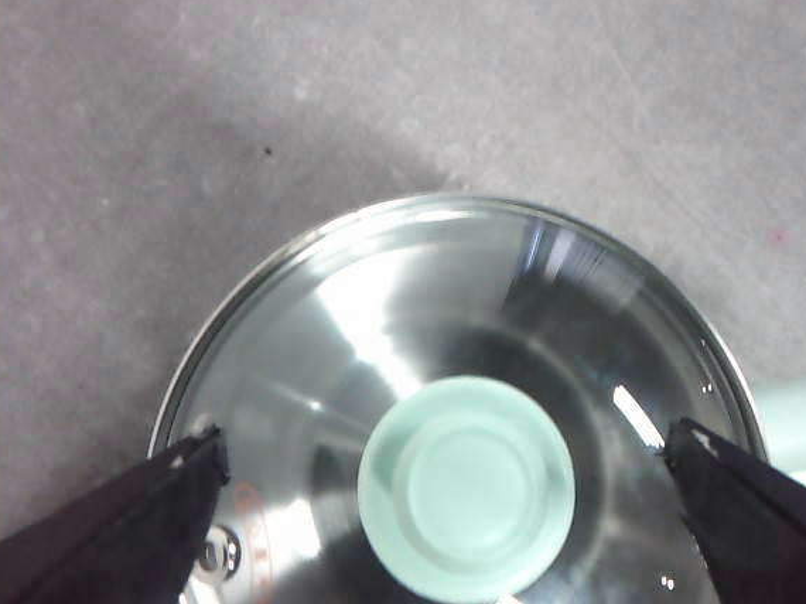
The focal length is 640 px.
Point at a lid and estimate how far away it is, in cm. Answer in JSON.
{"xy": [515, 500], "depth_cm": 12.8}
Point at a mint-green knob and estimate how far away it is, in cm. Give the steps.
Location: (464, 485)
Edges: (417, 392), (516, 590)
Size in the image = sqrt((516 - 417)**2 + (590 - 392)**2) = 221 px
Physical size ~ 4.7 cm
Depth = focal length * physical size / size in the image = 640 * 4.7 / 221 = 13.6 cm
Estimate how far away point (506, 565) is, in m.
0.137
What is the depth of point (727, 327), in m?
0.321
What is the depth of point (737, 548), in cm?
9.7
